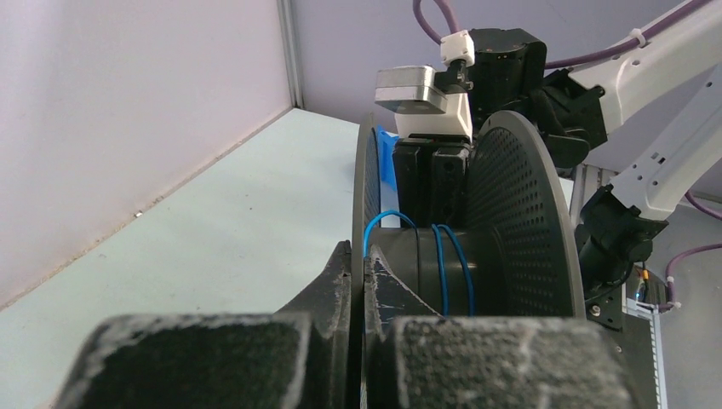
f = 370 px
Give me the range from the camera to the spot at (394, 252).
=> 16.6 cm.
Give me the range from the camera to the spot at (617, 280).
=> 52.4 cm.
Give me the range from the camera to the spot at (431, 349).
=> 3.2 cm.
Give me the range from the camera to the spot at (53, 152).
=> 54.5 cm.
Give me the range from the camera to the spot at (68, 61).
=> 52.9 cm.
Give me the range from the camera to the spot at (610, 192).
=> 48.7 cm.
